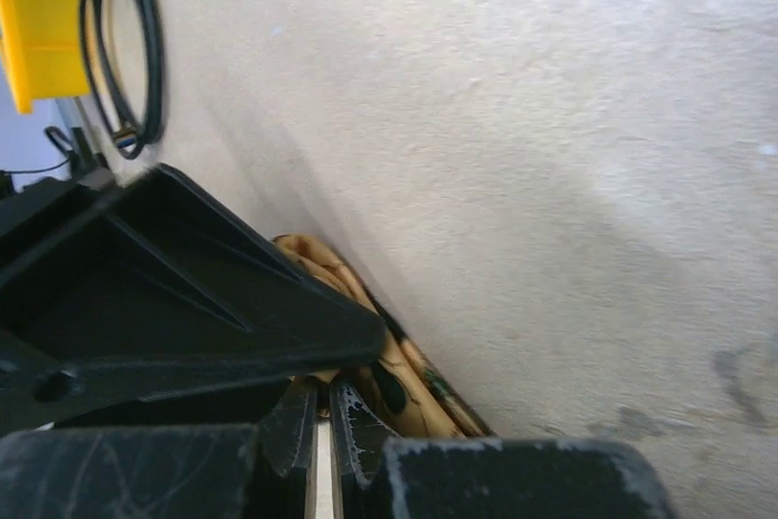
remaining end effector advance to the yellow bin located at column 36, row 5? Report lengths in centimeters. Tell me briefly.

About 32.5 centimetres.

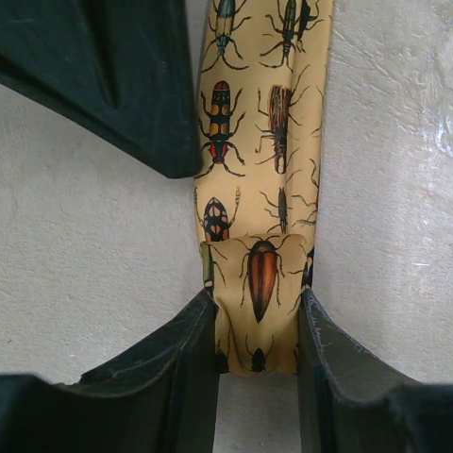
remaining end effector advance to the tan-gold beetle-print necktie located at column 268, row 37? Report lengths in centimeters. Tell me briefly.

About 7.4 centimetres.

